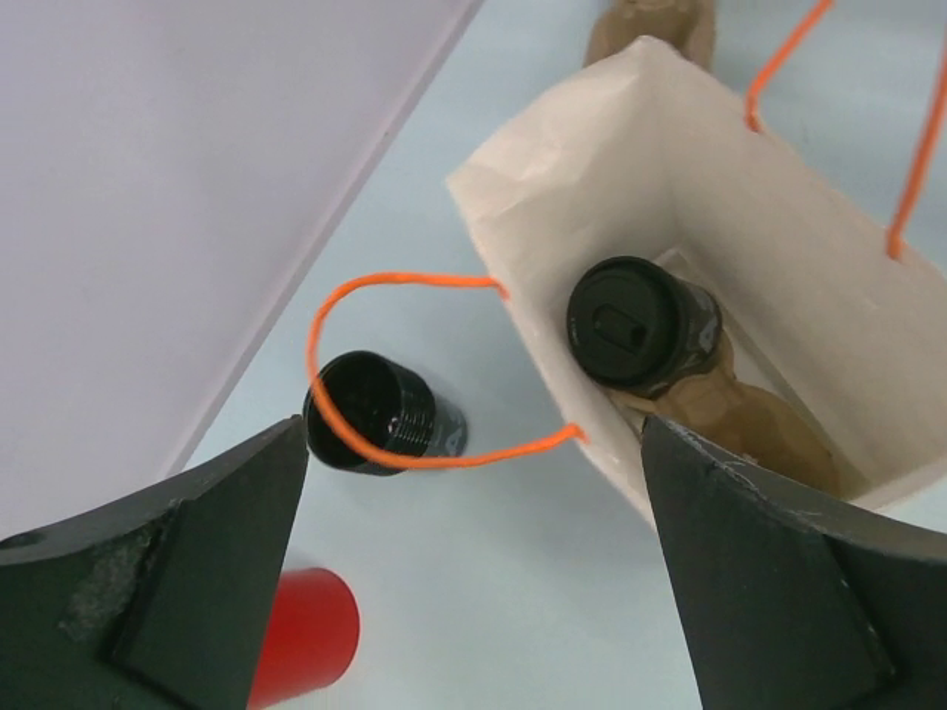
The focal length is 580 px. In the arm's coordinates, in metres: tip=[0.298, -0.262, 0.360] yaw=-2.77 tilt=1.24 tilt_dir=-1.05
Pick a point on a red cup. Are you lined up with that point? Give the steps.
Red cup: pixel (311, 642)
Where the gripper would land if lowered vertically: (659, 512)
Error right in the picture ≈ -0.278 m
Error up in the picture ≈ -0.099 m
Picture right, in the arm's axes = (cos(yaw), sin(yaw)) = (cos(-2.77), sin(-2.77)) = (-0.932, -0.363)
Picture up, in the arm's axes = (-sin(yaw), cos(yaw)) = (0.363, -0.932)
Move = error right × picture right + error up × picture up = -0.278 × (-0.932, -0.363) + (-0.099) × (0.363, -0.932) = (0.223, 0.193) m
Goal = tip + move = (0.298, -0.262) + (0.223, 0.193) = (0.521, -0.069) m
Length of the move = √(0.223² + 0.193²) = 0.295 m
Lined up (within 0.02 m)? 0.295 ≥ 0.02, so no
